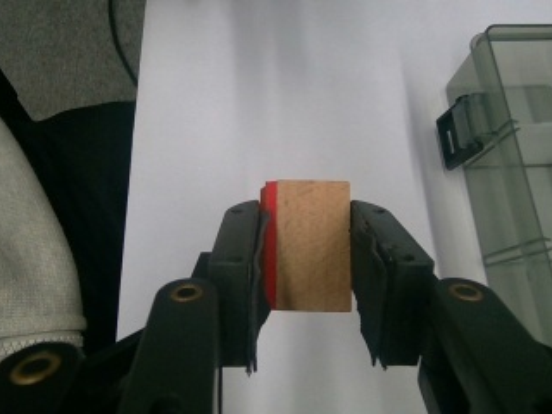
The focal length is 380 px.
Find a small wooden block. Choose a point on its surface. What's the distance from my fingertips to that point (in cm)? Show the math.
Where the fingertips would meet: at (303, 228), depth: about 11.2 cm
Small wooden block: at (311, 202), depth: about 8.6 cm
Ahead = object depth - fingertip depth = 8.6 - 11.2 = -2.6 cm
Right of the fingertips: about 0.0 cm
Down from the fingertips: about -0.7 cm
Distance = sqrt(ahead^2 + right^2 + down^2) = sqrt((-2.6)^2 + 0.0^2 + (-0.7)^2) = 2.7 cm
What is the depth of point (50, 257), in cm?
20.9
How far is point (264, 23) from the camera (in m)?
0.210
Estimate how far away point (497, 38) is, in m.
0.165
